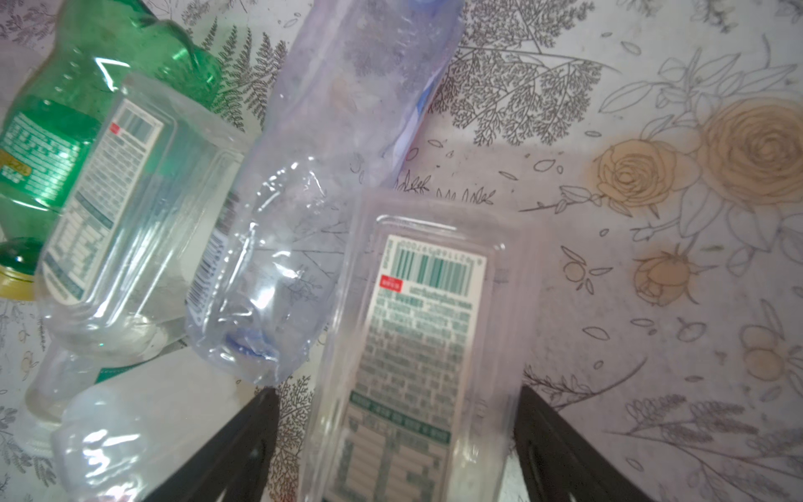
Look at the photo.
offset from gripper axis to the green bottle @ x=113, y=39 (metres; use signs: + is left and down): (0.13, -0.11)
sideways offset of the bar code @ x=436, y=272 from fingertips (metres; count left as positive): -0.01
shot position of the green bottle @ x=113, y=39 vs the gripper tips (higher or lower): higher
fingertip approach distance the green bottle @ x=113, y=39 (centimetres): 9
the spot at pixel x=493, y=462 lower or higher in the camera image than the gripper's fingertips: lower
